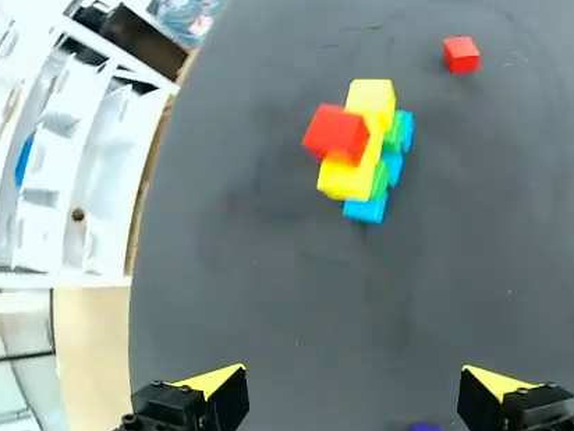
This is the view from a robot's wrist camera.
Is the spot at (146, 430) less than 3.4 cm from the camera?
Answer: No.
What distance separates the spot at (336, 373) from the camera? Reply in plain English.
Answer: The depth is 25.3 cm.
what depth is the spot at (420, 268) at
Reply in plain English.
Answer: About 24.0 cm from the camera.
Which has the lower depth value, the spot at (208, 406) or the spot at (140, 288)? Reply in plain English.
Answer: The closer one is the spot at (208, 406).
